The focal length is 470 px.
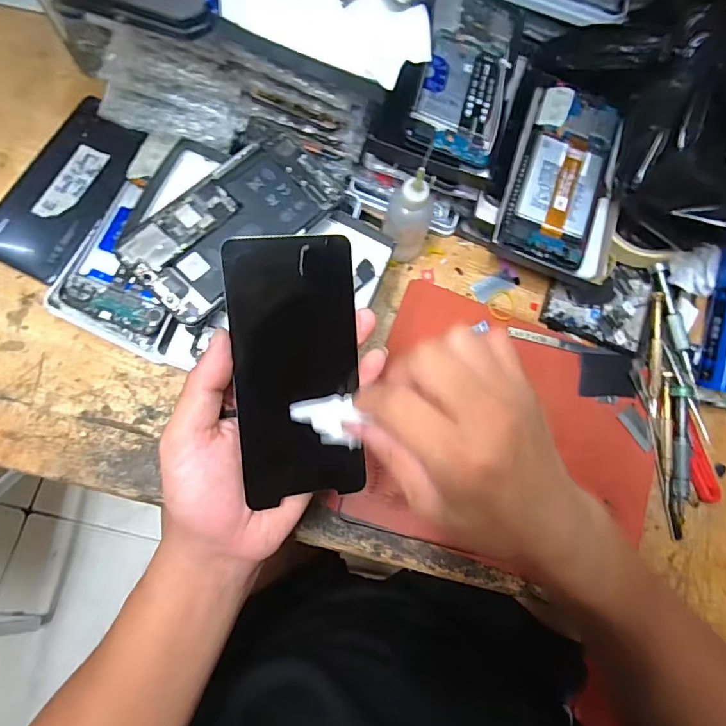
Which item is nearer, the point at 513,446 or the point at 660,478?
the point at 513,446

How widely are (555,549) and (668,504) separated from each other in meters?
0.221

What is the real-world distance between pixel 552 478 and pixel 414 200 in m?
0.209

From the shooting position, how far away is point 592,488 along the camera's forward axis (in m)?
0.394

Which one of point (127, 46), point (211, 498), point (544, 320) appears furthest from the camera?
point (544, 320)

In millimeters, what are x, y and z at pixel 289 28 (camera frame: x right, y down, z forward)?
(-44, -203, 287)

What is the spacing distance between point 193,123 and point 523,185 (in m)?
0.263

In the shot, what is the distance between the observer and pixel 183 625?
27.0 centimetres

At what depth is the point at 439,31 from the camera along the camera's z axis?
0.382 meters

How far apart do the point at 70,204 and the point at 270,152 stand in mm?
166

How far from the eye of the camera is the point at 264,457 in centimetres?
27.3

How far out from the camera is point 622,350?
406 millimetres

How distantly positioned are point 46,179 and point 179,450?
0.925ft

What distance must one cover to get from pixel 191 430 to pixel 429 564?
0.710 ft

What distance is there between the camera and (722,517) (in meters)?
0.387

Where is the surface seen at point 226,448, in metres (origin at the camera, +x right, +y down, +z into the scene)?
(-0.073, 0.046, 0.258)

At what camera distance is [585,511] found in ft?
0.812

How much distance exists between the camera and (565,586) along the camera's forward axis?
0.781 ft

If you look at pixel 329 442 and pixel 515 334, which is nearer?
pixel 329 442

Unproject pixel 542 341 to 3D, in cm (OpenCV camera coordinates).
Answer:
(15.7, -1.9, 40.2)

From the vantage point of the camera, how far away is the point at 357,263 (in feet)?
1.201

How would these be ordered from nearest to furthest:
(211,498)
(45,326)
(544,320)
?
(211,498), (45,326), (544,320)

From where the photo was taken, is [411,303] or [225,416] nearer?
[225,416]
